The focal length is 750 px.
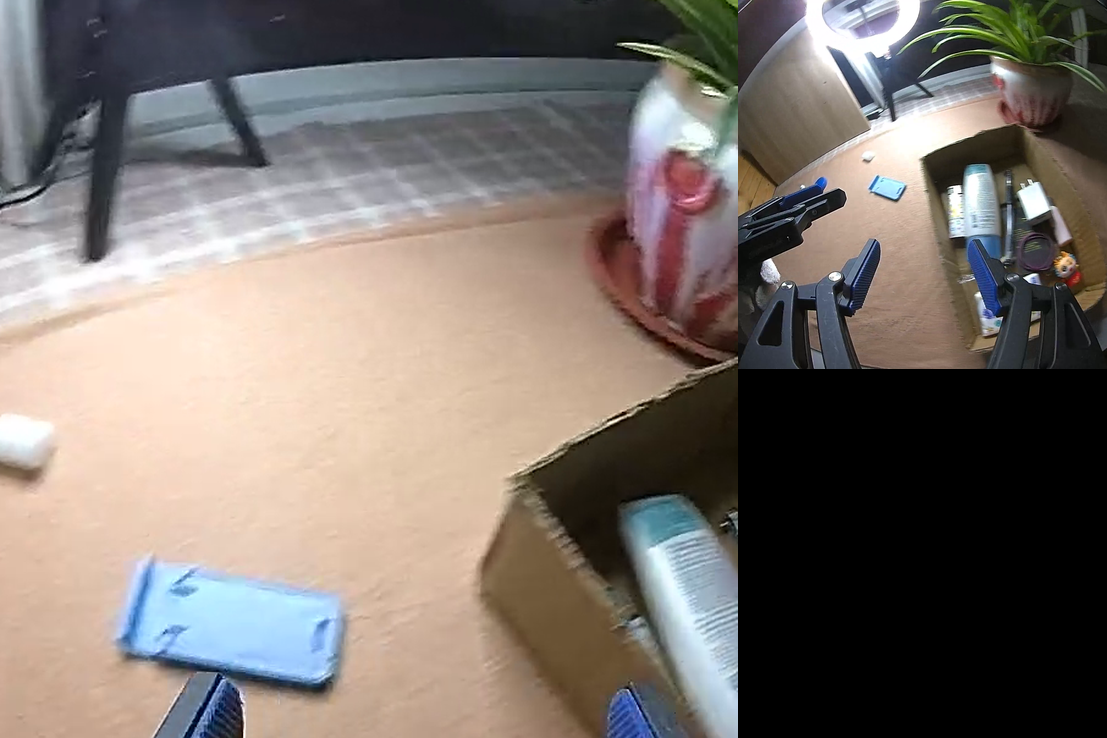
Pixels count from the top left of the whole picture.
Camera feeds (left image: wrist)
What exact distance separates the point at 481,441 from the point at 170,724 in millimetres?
256

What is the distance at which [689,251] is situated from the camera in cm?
36.1

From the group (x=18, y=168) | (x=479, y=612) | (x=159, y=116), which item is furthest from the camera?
(x=159, y=116)

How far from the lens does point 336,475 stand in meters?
0.314

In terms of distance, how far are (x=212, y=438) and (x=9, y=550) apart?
10.0 centimetres

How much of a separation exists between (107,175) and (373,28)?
0.293 m

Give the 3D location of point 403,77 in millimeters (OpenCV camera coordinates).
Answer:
(26, -248, 604)

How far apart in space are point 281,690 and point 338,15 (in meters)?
0.508

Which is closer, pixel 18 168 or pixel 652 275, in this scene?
pixel 652 275

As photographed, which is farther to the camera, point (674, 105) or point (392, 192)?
point (392, 192)

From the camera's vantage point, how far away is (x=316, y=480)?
1.021 feet

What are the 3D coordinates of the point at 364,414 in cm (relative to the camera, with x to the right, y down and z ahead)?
(-0.2, 2.1, 34.0)

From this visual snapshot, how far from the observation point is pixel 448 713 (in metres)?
0.243

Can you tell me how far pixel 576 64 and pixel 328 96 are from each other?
272mm

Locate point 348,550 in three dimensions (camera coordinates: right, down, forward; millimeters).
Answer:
(-8, 71, 288)

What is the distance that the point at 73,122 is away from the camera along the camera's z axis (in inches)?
17.99

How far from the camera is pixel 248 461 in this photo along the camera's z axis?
0.314m

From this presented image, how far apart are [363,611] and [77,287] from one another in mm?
241

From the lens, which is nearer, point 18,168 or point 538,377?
point 538,377

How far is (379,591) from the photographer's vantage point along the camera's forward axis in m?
0.276

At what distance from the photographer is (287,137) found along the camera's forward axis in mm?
534

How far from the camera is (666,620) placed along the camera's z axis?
0.812ft

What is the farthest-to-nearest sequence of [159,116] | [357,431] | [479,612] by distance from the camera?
[159,116] → [357,431] → [479,612]
